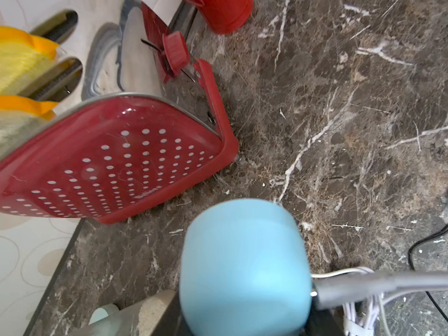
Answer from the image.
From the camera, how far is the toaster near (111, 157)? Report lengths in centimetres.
23
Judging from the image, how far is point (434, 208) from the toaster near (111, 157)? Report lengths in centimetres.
35
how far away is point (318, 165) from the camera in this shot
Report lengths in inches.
11
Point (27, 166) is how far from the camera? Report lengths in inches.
8
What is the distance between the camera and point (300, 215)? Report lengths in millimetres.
280
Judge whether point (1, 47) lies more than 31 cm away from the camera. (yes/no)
No
